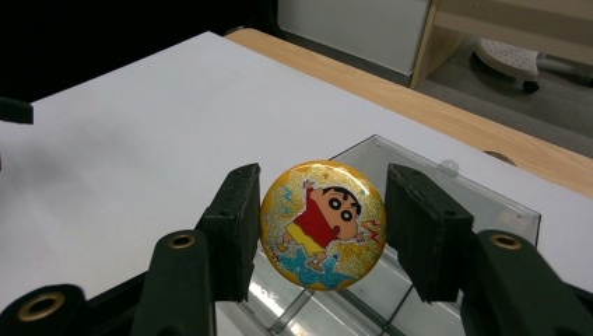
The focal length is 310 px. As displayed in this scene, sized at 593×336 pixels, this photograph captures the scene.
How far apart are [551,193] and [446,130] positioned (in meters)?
0.139

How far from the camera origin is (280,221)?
0.090 meters

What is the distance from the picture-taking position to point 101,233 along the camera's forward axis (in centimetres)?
29.2

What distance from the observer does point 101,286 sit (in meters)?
0.255

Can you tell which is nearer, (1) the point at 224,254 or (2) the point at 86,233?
(1) the point at 224,254

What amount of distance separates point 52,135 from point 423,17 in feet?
4.476

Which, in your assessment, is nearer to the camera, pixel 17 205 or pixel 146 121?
pixel 17 205

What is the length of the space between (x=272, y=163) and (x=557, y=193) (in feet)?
0.977

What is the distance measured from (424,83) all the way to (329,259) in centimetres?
165.2

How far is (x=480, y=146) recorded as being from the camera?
38.6cm

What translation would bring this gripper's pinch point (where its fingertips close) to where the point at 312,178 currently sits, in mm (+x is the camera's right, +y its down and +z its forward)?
(-4, -3, -21)

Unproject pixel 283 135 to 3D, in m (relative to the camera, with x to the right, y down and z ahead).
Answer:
(-0.016, -0.041, 0.382)

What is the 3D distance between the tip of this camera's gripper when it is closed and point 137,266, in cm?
22.9

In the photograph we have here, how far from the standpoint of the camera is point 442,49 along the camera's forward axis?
154.1 cm

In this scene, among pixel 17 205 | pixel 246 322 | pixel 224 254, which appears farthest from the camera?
pixel 17 205

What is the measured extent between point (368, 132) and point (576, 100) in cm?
160.8

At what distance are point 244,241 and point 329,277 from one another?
1.10 inches

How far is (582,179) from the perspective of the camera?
343 mm

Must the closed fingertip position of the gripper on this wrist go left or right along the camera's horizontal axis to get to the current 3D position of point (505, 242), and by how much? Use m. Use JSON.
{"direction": "right", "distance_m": 0.036}

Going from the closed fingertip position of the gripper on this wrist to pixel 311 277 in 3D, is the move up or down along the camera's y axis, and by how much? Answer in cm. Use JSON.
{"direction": "down", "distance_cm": 2.4}

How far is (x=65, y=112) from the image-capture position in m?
0.433

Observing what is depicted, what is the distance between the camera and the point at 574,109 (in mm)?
1353

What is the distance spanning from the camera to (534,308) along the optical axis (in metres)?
0.047

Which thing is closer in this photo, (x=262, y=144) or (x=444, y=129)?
(x=262, y=144)

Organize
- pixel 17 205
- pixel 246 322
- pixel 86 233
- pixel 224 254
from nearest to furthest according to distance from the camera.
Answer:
pixel 224 254
pixel 246 322
pixel 86 233
pixel 17 205

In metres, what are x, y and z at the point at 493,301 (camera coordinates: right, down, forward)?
(0.035, 0.024, 0.054)

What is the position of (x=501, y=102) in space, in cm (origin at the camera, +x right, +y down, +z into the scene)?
(95.7, -30.2, 140.6)
